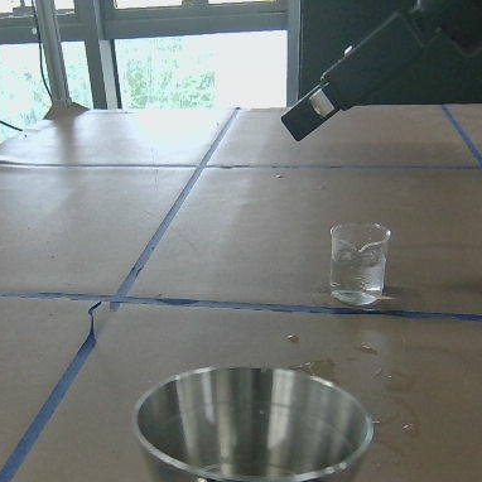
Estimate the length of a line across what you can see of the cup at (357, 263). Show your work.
Real size ~ 4.5 cm
Opposite edges: (331, 263), (385, 264)
Apparent size = sqrt((385 - 331)**2 + (264 - 263)**2) = 54 px
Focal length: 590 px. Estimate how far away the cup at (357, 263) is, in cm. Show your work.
Depth = focal length * real size / apparent size = 590 * 4.5 / 54 = 49.2 cm
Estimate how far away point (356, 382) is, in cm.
42.1
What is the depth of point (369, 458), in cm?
35.7
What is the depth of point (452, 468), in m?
0.35
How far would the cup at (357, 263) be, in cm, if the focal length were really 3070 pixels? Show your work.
Depth = focal length * real size / apparent size = 3070 * 4.5 / 54 = 255.8 cm
